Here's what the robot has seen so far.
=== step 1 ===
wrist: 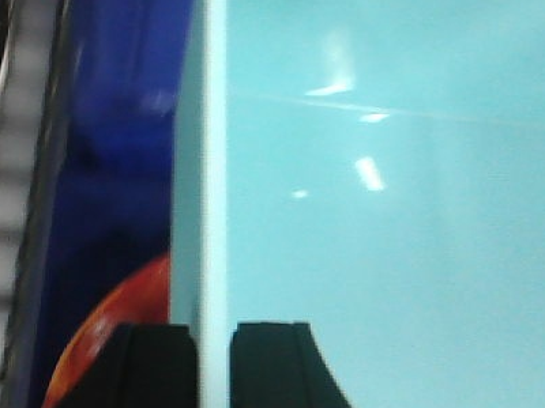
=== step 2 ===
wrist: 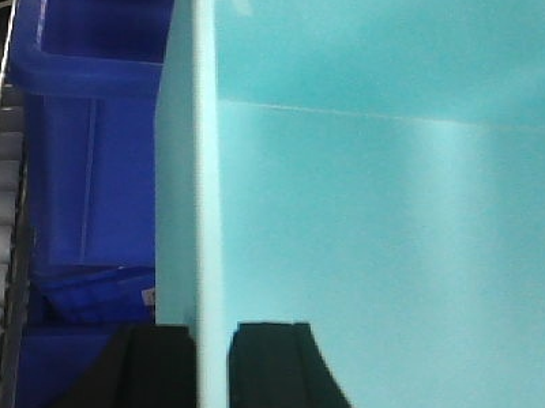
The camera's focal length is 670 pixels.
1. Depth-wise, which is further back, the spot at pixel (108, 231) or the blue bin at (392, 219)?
The spot at pixel (108, 231)
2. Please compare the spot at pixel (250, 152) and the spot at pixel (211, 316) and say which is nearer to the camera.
The spot at pixel (211, 316)
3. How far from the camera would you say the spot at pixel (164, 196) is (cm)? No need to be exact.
21 centimetres
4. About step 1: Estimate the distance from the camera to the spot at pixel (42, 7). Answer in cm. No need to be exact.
45 centimetres
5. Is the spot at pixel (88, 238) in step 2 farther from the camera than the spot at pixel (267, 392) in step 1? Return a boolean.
True
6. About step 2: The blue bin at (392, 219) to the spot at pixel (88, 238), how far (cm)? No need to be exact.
29 centimetres
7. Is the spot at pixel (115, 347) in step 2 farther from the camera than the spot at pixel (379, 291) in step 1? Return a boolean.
False
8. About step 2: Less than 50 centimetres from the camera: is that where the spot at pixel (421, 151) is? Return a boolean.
True
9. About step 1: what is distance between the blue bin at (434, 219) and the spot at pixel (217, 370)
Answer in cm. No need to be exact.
16 centimetres
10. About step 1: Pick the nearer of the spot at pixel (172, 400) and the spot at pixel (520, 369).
The spot at pixel (172, 400)
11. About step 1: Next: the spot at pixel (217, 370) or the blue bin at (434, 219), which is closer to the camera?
The spot at pixel (217, 370)
